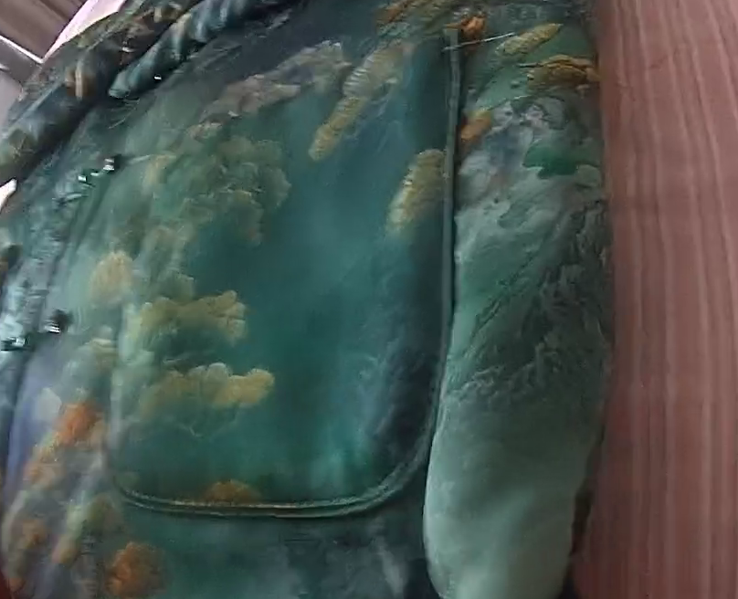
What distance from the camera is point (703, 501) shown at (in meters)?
0.096

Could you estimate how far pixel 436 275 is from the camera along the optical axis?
11.3 cm

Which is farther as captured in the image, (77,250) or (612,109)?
(77,250)

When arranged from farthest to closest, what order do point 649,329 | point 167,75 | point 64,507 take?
point 167,75 > point 64,507 > point 649,329

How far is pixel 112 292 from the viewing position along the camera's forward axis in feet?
0.673

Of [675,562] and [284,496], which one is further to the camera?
[284,496]

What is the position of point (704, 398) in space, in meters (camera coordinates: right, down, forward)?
(0.073, 0.019, 0.104)

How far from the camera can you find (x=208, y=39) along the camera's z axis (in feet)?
0.971

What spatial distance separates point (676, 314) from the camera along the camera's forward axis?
0.377 feet

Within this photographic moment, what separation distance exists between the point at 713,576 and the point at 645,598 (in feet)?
0.053

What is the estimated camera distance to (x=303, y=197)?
154 millimetres

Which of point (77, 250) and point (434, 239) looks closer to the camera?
point (434, 239)

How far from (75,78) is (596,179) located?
426 millimetres

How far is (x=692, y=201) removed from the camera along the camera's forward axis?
12.4cm

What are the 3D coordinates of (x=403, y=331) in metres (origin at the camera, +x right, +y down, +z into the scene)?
(0.007, 0.007, 0.115)

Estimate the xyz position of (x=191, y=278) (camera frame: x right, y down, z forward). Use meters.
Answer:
(-0.056, -0.008, 0.169)

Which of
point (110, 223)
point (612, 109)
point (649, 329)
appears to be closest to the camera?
point (649, 329)

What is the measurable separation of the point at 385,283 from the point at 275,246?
4.4cm

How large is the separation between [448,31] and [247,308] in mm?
95

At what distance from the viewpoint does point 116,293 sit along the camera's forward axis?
0.202m

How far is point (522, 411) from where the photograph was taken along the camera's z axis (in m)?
0.089

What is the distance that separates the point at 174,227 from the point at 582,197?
142 mm

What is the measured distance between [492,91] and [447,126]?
13mm
